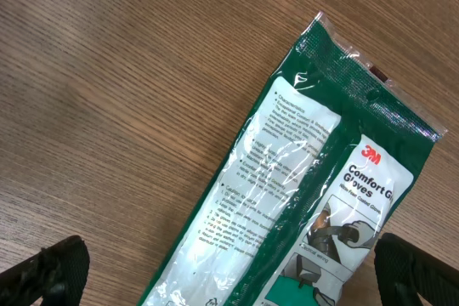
What lateral offset do the fingertips have to make up to be aligned with the packet at (x=311, y=183) in centimeters?
5.4 cm right or so.
Ignoring left-right and up-down, how far ahead of the fingers along the gripper's pointing direction is the packet at (x=311, y=183) in centimeters?
Still 8.7 cm.
